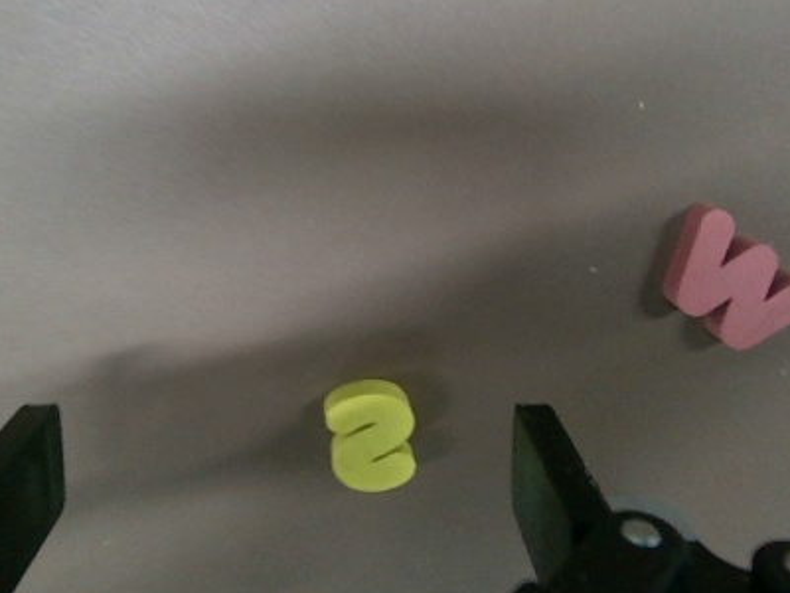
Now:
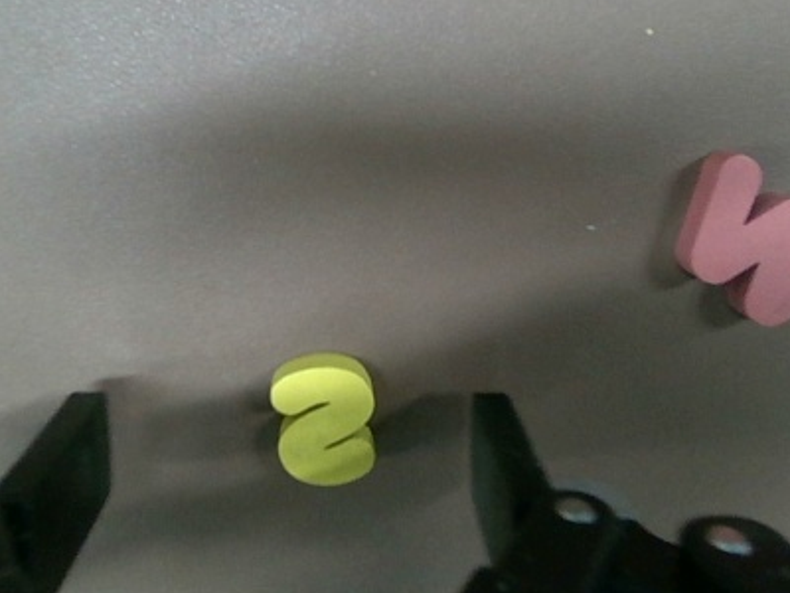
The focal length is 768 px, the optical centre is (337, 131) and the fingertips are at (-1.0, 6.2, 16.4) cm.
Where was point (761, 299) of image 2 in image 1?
[734, 328]
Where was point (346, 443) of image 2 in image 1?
[390, 456]
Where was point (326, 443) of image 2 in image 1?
[373, 457]
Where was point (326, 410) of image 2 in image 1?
[373, 429]
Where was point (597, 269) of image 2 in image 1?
[598, 303]
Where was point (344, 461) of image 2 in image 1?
[388, 471]
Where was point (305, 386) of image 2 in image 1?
[355, 410]
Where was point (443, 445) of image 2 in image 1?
[474, 452]
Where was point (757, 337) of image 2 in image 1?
[731, 358]
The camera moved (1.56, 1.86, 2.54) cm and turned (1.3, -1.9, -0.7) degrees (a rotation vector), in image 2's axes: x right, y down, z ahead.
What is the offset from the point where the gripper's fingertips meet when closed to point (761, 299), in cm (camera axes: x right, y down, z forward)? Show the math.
Same point in image 1: (734, 328)
Lens distortion: small
With the camera's turn undone = (734, 328) rotated by (-1.3, 1.9, 0.7) degrees = (767, 356)
Parallax in y = 356 - 299 = 57 px
Pixels from centre = 356 - 131 = 225 px
Depth = (focal length * move down - pixels from centre * move ahead) / parallax = (768 * 1.86 - 225 * 2.54) / 57 = (1428.48 - 571.5) / 57 = 856.98 / 57 = 15.0 cm
Right of the camera = (x - centre x) * depth / focal length = (761 - 337) * 15.0 / 768 = 8.3 cm
Down from the camera = (y - centre y) * depth / focal length = (299 - 131) * 15.0 / 768 = 3.3 cm
From the fingertips = (right, down, depth) - fingertips = (8.3, 3.3, 15.0) - (-1.0, 6.2, 16.4) = (9.3, -2.9, -1.4) cm
If I closed now, would that point be between the fingertips? no
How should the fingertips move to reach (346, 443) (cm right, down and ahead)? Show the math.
Same point in image 1: (390, 456)
Lens distortion: small
With the camera's turn undone = (390, 456) rotated by (-1.3, 1.9, 0.7) degrees = (412, 478)
Parallax in x = 412 - 346 = 66 px
Pixels from centre = 412 - 337 = 75 px
Depth = (focal length * move right - pixels from centre * move ahead) / parallax = (768 * 1.56 - 75 * 2.54) / 66 = (1198.08 - 190.5) / 66 = 1007.58 / 66 = 15.3 cm
Right of the camera = (x - centre x) * depth / focal length = (346 - 337) * 15.3 / 768 = 0.2 cm
Down from the camera = (y - centre y) * depth / focal length = (443 - 131) * 15.3 / 768 = 6.2 cm
From the fingertips = (right, down, depth) - fingertips = (0.2, 6.2, 15.3) - (-1.0, 6.2, 16.4) = (1.2, 0.0, -1.1) cm
If I closed now, would that point be between the fingertips? yes
